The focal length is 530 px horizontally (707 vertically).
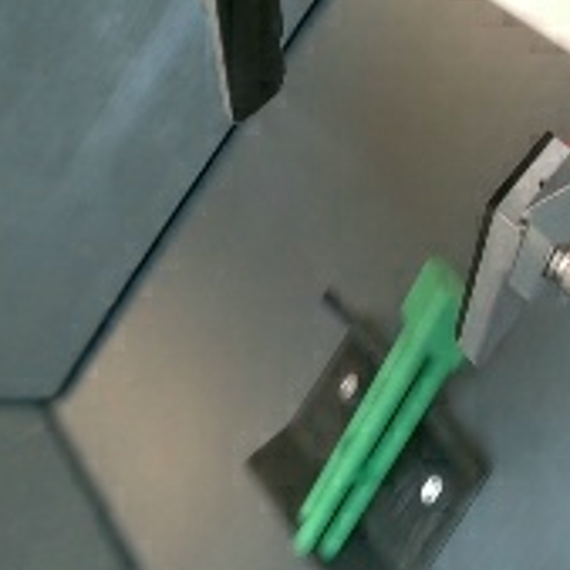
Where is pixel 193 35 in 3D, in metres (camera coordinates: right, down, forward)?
(-0.072, -0.149, 0.428)

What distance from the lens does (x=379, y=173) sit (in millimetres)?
396

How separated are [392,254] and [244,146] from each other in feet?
0.48

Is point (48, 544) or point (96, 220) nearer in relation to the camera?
point (48, 544)

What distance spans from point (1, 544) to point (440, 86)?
416 millimetres

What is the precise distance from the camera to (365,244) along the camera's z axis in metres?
0.39

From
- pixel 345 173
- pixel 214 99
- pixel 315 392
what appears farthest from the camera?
pixel 214 99

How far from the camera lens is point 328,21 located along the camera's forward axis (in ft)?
1.43

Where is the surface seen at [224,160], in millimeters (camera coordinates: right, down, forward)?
(-50, -79, 452)

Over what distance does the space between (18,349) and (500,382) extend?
382mm

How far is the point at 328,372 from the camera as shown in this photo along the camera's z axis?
1.232 ft

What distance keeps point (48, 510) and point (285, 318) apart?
0.714 feet

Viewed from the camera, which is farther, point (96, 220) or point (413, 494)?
point (96, 220)

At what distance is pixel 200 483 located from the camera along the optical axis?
40.7 centimetres

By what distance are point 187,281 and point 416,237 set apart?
7.48 inches

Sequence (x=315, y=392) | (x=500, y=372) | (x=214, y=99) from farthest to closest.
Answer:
(x=214, y=99), (x=315, y=392), (x=500, y=372)

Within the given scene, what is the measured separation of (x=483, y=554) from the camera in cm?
32.1

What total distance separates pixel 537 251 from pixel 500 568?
0.864 feet

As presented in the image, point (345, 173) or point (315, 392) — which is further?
point (345, 173)

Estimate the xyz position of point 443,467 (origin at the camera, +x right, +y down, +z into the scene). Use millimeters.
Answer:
(103, 89, 333)

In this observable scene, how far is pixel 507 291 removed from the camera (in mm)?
119

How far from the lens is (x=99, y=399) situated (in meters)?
0.46

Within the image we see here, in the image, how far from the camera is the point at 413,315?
0.27 metres
